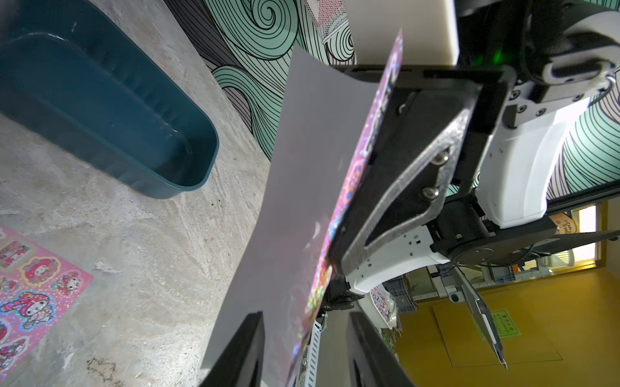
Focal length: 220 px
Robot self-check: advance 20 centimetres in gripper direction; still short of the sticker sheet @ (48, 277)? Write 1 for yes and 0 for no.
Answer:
0
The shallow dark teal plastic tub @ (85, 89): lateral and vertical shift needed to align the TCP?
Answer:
29.1 centimetres left and 7.8 centimetres up should do it.
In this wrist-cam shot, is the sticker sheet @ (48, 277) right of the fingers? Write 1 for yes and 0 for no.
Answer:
0
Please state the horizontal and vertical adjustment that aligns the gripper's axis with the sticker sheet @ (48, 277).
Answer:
Aligning the claw with the sticker sheet @ (48, 277) in gripper coordinates takes 24.3 centimetres left and 6.7 centimetres down.
